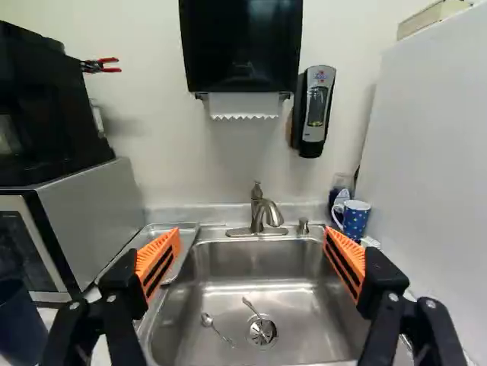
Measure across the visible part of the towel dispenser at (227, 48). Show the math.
True span ≈ 28.6 cm
Opposite edges: (183, 48), (300, 48)
Span in pixels = 300 - 183 = 117 px
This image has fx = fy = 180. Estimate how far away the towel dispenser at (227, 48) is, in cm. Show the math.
Depth = focal length * true span / span in pixels = 180 * 28.6 / 117 = 44.0 cm
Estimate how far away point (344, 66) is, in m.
0.636
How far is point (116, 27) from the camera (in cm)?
57.9
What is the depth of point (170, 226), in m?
0.791
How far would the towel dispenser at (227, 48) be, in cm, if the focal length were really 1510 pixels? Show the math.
Depth = focal length * true span / span in pixels = 1510 * 28.6 / 117 = 369.1 cm
